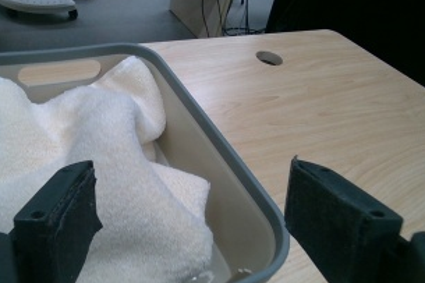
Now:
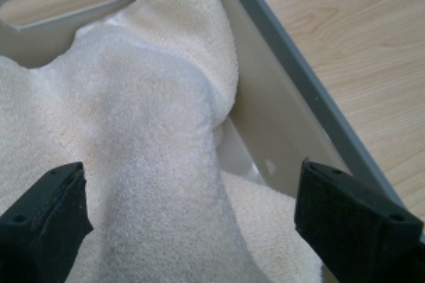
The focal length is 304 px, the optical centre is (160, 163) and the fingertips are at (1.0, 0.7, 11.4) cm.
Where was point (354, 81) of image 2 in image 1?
[251, 142]
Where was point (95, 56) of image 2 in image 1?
[75, 94]
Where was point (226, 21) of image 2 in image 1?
[157, 90]
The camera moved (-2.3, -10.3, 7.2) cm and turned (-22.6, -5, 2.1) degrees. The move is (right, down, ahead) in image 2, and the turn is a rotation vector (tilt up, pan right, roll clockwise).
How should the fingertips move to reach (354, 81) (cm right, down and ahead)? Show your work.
Same point in image 1: (251, 142)
Lens distortion: small
Corrected for the turn = (251, 142) rotated by (22.6, 5, -2.1) degrees = (291, 3)
Parallax in y = 3 − 81 = -78 px
Pixels from centre = 3 − 163 = -160 px
Depth = (focal length × move down − pixels from centre × move ahead) ÷ parallax = (304 × (-10.3) − (-160) × 7.2) ÷ (-78) = (-3131.2 − (-1152)) ÷ (-78) = -1979.2 ÷ (-78) = 25.4 cm
Right of the camera ≈ 16.4 cm
Down from the camera ≈ -6.9 cm
From the fingertips = (right, down, depth) − fingertips = (16.4, -6.9, 25.4) − (1.0, 0.7, 11.4) = (15.4, -7.6, 14.0) cm
Would the fingertips close on that exact spot? no
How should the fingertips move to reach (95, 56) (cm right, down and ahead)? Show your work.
Same point in image 1: (75, 94)
Lens distortion: small
Corrected for the turn = (75, 94) rotated by (22.6, 5, -2.1) degrees = (85, -46)
Parallax in y = -46 − 56 = -102 px
Pixels from centre = -46 − 163 = -209 px
Depth = (focal length × move down − pixels from centre × move ahead) ÷ parallax = (304 × (-10.3) − (-209) × 7.2) ÷ (-102) = (-3131.2 − (-1504.8)) ÷ (-102) = -1626.4 ÷ (-102) = 15.9 cm
Right of the camera = (x − centre x) × depth ÷ focal length = (95 − 160) × 15.9 ÷ 304 = -3.4 cm
Down from the camera = (y − centre y) × depth ÷ focal length = (56 − 163) × 15.9 ÷ 304 = -5.6 cm
From the fingertips = (right, down, depth) − fingertips = (-3.4, -5.6, 15.9) − (1.0, 0.7, 11.4) = (-4.4, -6.3, 4.5) cm
Would the fingertips close on that exact spot? no
